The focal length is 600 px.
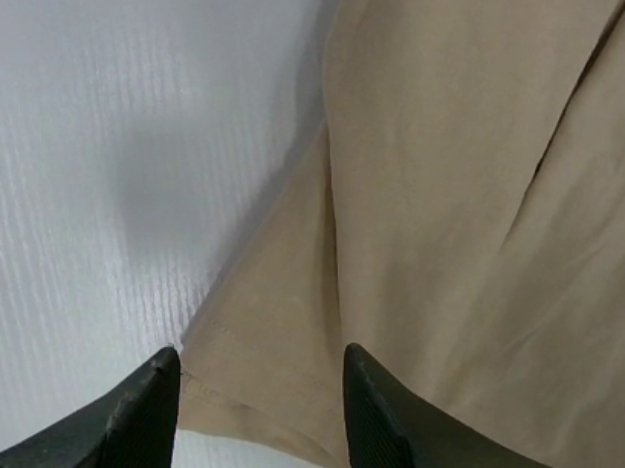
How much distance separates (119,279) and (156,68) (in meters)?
0.077

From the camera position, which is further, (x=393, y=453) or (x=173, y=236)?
(x=173, y=236)

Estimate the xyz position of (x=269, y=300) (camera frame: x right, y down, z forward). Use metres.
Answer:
(-0.016, 0.025, 0.219)

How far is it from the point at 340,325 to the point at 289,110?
81 mm

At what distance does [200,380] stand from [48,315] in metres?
0.063

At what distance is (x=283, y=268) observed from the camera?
0.712 ft

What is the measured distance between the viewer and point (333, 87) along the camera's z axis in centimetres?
20.2

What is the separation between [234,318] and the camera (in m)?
0.217

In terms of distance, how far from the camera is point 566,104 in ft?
0.739

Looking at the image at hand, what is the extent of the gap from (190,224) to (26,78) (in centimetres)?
7.3

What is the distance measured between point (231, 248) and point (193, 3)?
85 mm

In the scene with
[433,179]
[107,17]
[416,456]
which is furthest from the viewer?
[433,179]

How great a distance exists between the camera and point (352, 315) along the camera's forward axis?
0.221 metres

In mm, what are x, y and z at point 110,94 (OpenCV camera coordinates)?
(-69, -48, 203)

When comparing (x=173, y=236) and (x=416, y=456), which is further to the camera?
(x=173, y=236)

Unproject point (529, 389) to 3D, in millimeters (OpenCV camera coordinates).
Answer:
(92, 66, 257)

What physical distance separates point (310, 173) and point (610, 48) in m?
0.115

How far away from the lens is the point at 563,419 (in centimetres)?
26.5

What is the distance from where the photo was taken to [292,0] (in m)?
0.206

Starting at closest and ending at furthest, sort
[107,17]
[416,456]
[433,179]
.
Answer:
[416,456], [107,17], [433,179]

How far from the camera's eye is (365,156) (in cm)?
21.1

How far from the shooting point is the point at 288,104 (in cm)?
21.4
